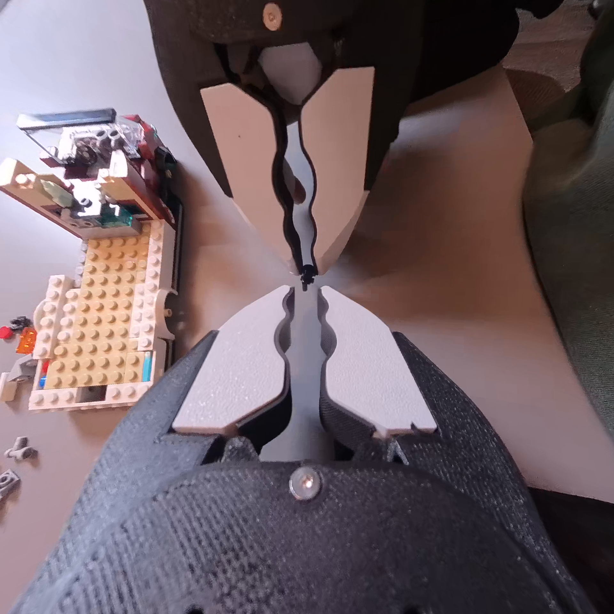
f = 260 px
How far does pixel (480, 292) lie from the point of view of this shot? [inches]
About 6.5 in.
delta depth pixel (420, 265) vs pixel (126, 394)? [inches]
About 1.5 in.
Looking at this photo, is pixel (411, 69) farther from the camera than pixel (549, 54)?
Nope.
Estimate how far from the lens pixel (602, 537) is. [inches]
About 4.5 in.
